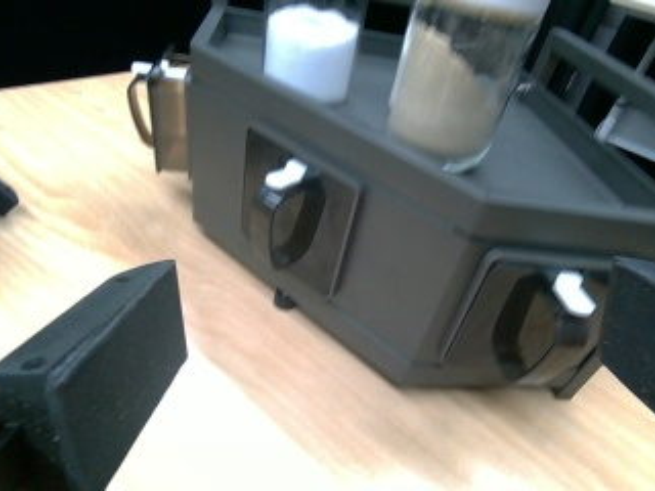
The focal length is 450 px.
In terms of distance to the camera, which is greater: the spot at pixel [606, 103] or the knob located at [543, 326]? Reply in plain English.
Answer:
Between the spot at pixel [606, 103] and the knob located at [543, 326], the object deeper in the scene is the spot at pixel [606, 103].
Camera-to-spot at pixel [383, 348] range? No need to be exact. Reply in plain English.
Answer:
The camera sees the spot at pixel [383, 348] at a depth of 0.22 m.
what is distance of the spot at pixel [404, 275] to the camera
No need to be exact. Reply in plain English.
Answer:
The spot at pixel [404, 275] has a depth from the camera of 0.20 m.
